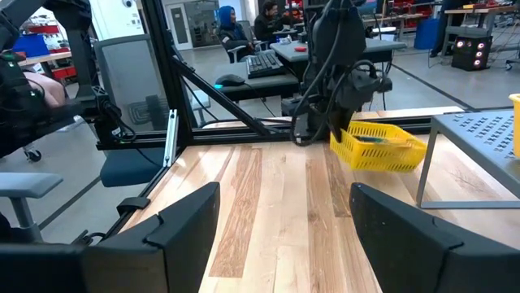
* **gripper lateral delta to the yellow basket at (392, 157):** Right by 20.8 centimeters
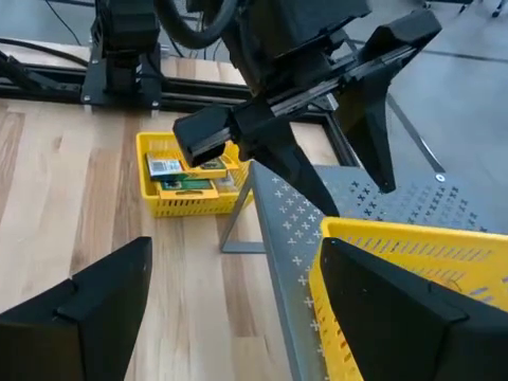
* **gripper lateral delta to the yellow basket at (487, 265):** Right by 18.9 centimeters
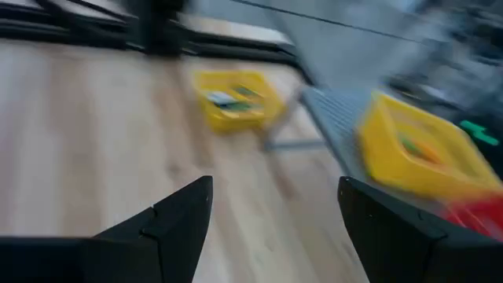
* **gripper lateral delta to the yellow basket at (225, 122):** Left by 5.9 centimeters
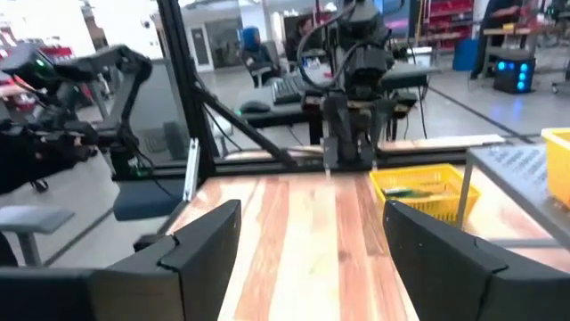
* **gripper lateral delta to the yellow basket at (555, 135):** Right by 22.0 centimeters
